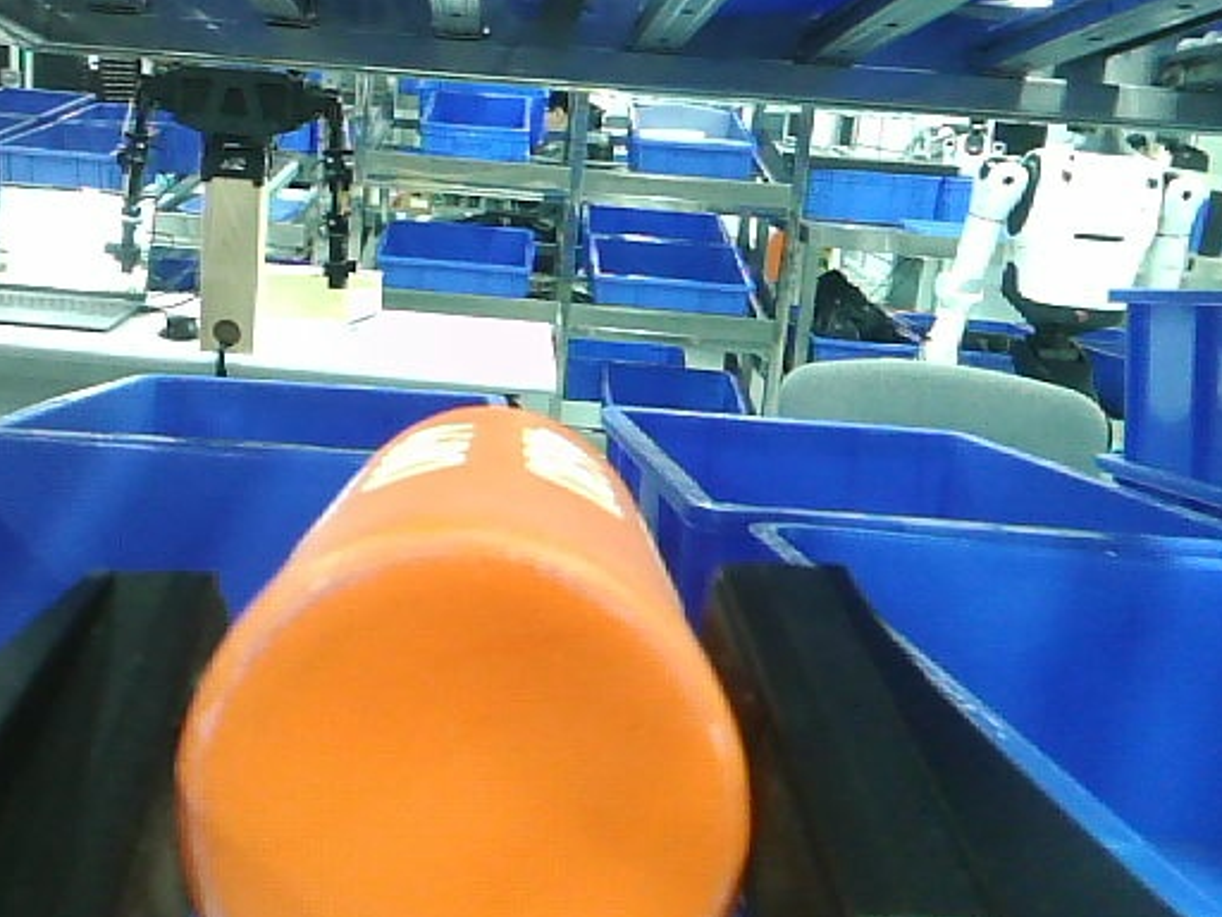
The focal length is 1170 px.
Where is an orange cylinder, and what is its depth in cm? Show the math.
Location: (473, 693)
Opposite edges: (206, 669), (712, 669)
Span in the image = 712 - 206 = 506 px
True span ~ 4.2 cm
Depth = focal length * true span / span in the image = 1170 * 4.2 / 506 = 9.7 cm
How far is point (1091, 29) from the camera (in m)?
0.817
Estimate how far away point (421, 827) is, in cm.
9.4
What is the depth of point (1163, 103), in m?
0.968
